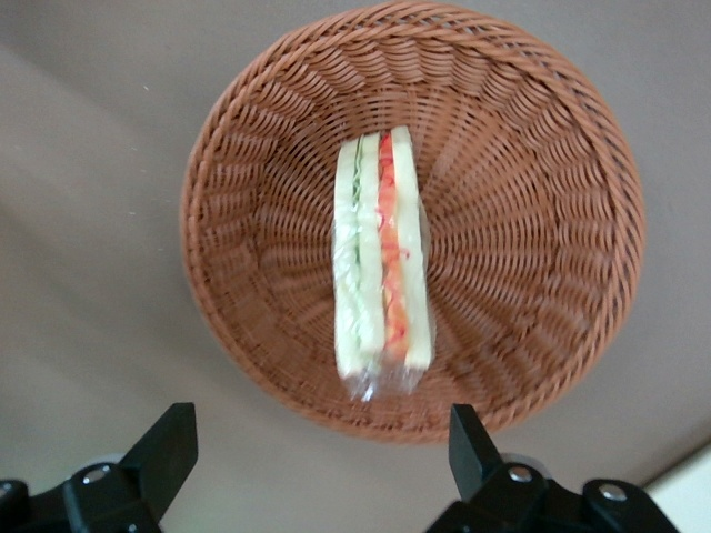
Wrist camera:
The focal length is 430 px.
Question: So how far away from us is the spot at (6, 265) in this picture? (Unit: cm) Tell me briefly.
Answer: Around 39.1 cm.

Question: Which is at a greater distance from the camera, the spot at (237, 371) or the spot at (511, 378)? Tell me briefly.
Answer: That would be the spot at (237, 371).

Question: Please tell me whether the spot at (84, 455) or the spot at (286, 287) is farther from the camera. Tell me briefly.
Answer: The spot at (84, 455) lies farther out.

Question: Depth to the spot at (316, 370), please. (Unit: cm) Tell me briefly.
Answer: The camera is 34.9 cm from the spot at (316, 370).

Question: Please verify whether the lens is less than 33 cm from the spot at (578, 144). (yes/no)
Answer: yes

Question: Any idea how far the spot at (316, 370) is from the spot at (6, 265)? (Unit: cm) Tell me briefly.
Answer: Around 30.2 cm, point to point.

